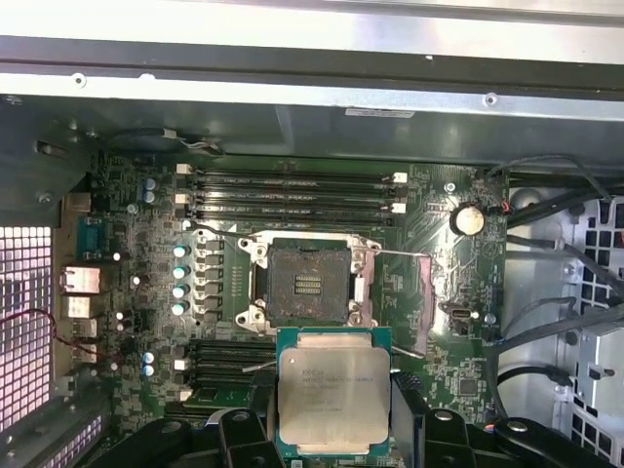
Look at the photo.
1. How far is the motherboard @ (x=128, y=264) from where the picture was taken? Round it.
Around 11 in.
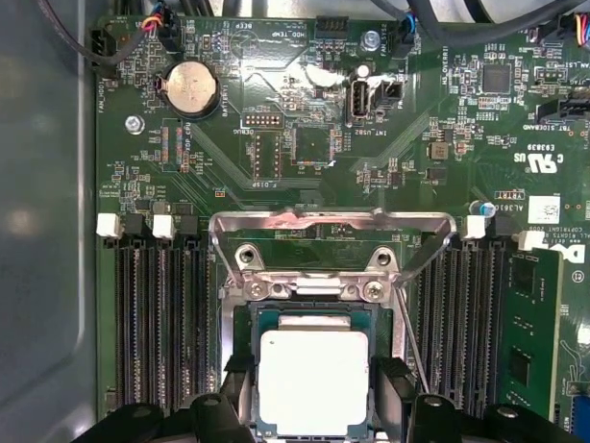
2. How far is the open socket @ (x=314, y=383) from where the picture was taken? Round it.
Around 6 in.
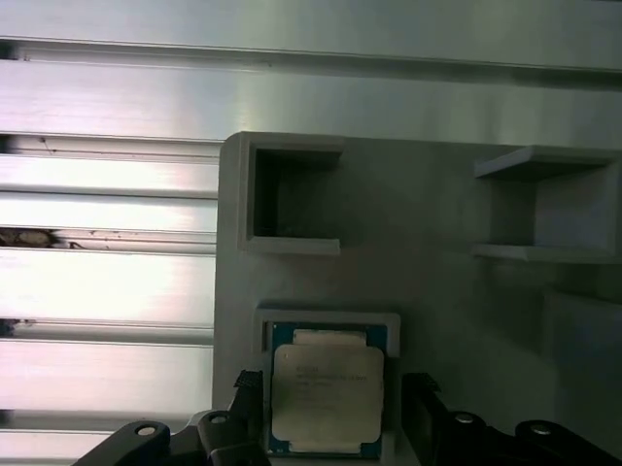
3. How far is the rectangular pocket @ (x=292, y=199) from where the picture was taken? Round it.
Around 6 in.
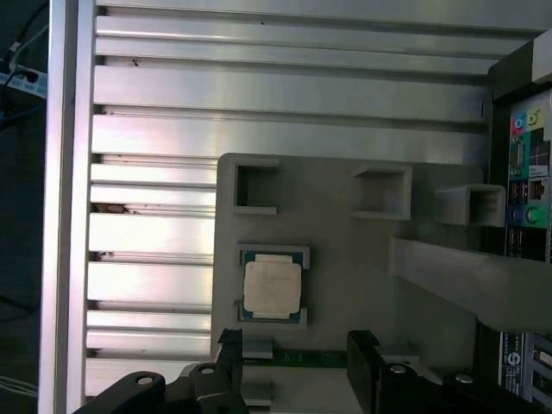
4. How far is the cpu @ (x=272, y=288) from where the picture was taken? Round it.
Around 10 in.
